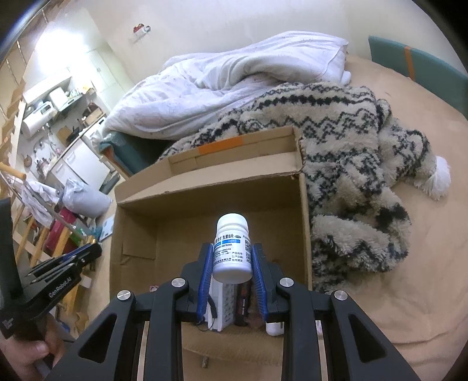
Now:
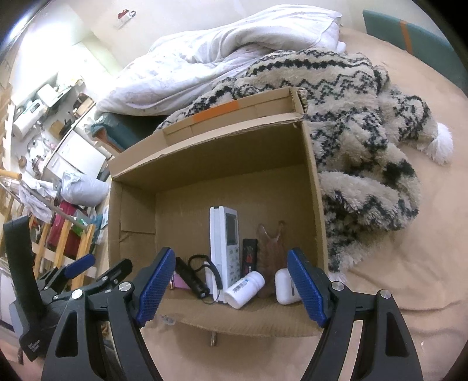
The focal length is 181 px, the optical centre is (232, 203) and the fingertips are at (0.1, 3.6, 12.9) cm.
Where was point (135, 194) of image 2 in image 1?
[138, 221]
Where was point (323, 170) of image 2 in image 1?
[319, 213]
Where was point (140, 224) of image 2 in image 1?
[141, 249]
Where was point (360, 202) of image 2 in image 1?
[350, 246]
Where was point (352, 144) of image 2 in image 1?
[347, 188]
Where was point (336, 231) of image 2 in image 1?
[327, 271]
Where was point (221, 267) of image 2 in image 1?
[217, 299]
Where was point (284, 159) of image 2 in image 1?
[281, 202]
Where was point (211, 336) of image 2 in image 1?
[203, 360]
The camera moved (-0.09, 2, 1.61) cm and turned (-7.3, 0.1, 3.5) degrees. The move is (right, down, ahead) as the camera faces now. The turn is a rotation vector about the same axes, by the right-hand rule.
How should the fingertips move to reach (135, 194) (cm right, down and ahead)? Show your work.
Same point in image 1: (138, 221)
Lens distortion: too large to triangulate
Depth: about 28.7 cm
Right of the camera: about -17.3 cm
Down from the camera: about -1.6 cm
Offset = (right, down, depth) - fingertips = (-17.3, -1.6, 28.7) - (0.1, 3.6, 12.9) = (-17.4, -5.2, 15.8) cm
Between the fingers? no
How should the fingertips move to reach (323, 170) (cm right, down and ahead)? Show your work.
Same point in image 1: (319, 213)
Lens distortion: too large to triangulate
Depth: about 21.9 cm
Right of the camera: about 12.3 cm
Down from the camera: about -4.5 cm
Offset = (right, down, depth) - fingertips = (12.3, -4.5, 21.9) - (0.1, 3.6, 12.9) = (12.2, -8.1, 9.0) cm
Between the fingers? no
